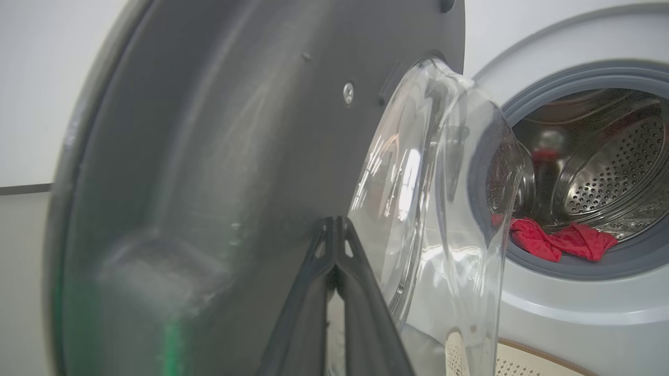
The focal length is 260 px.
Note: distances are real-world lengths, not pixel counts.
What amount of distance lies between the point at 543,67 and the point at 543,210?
50.7cm

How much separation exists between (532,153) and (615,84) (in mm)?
406

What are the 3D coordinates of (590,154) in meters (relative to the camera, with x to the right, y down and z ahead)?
(0.619, -0.067, 0.590)

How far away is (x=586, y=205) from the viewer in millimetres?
617

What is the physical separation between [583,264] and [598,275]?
25 millimetres

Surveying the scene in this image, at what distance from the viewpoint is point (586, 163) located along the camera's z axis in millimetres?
601

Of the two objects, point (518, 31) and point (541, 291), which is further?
point (541, 291)

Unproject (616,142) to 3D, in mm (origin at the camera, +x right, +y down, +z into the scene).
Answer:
(643, -91, 547)

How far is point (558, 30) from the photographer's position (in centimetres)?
31.4

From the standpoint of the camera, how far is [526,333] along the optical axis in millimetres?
463

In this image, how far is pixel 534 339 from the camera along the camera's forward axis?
0.458 m

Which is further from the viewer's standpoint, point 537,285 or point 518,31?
point 537,285

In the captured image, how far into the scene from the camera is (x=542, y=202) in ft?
2.247

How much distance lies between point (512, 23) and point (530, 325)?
19.99 inches

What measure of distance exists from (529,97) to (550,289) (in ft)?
1.094

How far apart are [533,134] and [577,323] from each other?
0.448 m

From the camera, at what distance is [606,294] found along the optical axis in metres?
0.390

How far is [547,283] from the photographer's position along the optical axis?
43.3cm

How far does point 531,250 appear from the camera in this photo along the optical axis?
1.437 feet

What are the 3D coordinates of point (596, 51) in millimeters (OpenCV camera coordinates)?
(331, -166, 302)
